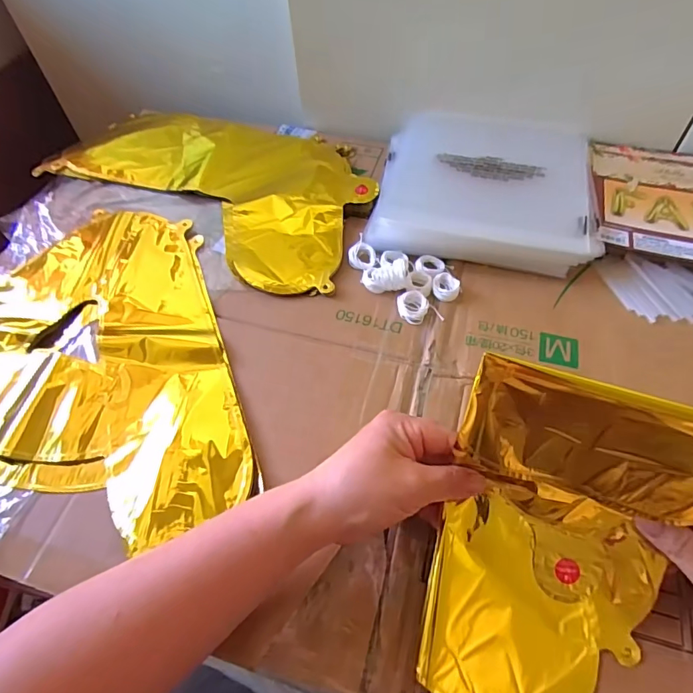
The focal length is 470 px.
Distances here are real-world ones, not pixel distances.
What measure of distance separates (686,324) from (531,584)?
0.289 metres

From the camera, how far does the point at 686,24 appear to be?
57.8 centimetres

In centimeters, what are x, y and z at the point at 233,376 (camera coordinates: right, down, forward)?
(-10.0, 2.7, 41.7)

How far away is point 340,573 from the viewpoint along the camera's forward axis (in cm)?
33.3

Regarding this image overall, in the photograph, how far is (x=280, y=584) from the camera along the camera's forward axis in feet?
1.070

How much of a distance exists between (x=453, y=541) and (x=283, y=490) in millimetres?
117

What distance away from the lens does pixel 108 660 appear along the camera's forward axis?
23.3 centimetres

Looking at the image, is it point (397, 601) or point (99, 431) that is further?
point (99, 431)

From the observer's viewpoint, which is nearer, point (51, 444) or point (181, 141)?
point (51, 444)

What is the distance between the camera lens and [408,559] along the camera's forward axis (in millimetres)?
334

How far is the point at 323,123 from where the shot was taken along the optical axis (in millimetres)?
665

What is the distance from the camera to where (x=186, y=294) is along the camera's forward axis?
47.7 centimetres

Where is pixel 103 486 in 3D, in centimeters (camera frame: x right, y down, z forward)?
(-18.8, 10.9, 36.6)

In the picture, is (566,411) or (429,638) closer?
(566,411)

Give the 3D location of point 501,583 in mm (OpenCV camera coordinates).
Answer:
(100, 152, 305)

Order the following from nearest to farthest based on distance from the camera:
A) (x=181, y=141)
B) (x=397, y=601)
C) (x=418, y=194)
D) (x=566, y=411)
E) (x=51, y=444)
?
(x=566, y=411) → (x=397, y=601) → (x=51, y=444) → (x=418, y=194) → (x=181, y=141)

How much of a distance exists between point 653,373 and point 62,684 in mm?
459

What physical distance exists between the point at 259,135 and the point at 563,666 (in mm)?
631

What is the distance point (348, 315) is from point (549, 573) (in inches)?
10.43

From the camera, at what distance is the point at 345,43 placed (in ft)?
2.215

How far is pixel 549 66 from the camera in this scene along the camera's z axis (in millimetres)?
676

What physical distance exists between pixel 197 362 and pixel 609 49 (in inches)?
26.44

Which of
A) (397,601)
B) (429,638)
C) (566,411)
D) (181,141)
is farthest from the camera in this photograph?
(181,141)
